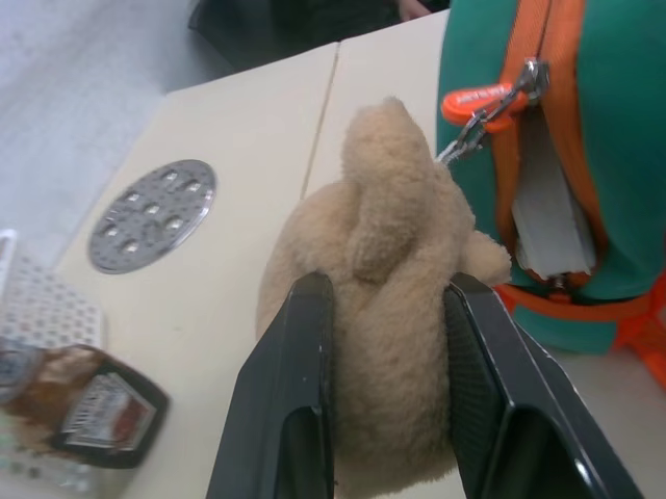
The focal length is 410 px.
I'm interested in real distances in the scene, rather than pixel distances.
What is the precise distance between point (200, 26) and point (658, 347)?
36.84 inches

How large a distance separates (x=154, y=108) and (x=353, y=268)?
2.624 feet

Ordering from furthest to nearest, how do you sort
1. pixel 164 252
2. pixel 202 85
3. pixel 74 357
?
pixel 202 85 → pixel 164 252 → pixel 74 357

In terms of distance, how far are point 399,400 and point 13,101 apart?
0.684m

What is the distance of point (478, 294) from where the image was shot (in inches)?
2.96

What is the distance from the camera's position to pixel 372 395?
7.4 centimetres

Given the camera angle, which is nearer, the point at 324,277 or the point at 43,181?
the point at 324,277

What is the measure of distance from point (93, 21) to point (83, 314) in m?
0.518

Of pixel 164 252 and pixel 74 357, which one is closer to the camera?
pixel 74 357

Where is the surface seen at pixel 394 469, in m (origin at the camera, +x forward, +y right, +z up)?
(0.075, 0.011, -0.040)

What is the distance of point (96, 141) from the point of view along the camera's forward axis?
2.128 feet

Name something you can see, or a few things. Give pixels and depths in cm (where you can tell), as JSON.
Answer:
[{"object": "plush toy", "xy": [390, 313], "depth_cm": 7.9}, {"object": "white box", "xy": [547, 224]}, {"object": "zipper", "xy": [527, 83], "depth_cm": 12.0}]

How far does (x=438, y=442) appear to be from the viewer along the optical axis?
7.5 centimetres

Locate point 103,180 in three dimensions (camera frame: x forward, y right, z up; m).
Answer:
(0.656, -0.370, 0.115)

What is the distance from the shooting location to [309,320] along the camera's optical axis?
0.229ft

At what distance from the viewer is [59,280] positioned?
38.8 cm

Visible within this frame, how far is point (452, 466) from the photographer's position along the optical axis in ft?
0.257

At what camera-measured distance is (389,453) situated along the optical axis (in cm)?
7.4
